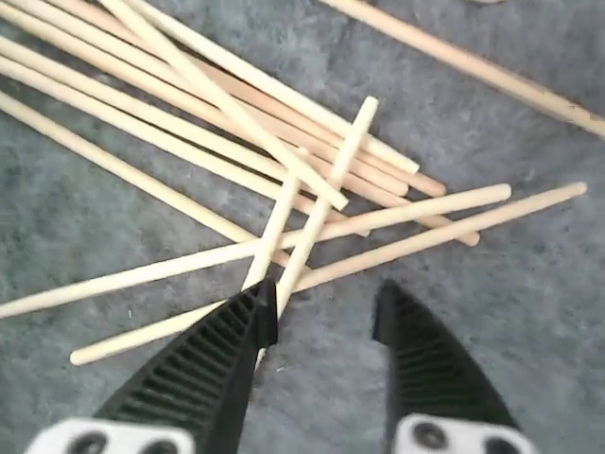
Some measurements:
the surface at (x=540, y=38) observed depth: 6.0 inches.
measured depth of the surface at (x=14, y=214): 6.5 inches.
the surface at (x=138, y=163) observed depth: 6.4 inches.
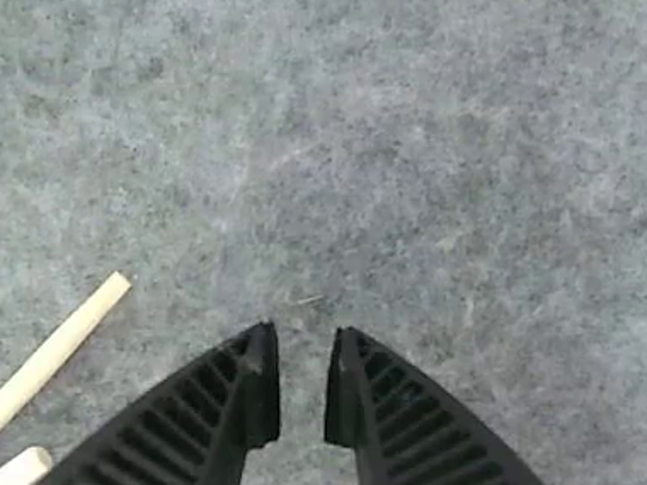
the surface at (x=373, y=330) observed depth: 6.0 inches.
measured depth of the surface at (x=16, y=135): 6.1 inches.
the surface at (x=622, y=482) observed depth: 5.9 inches.
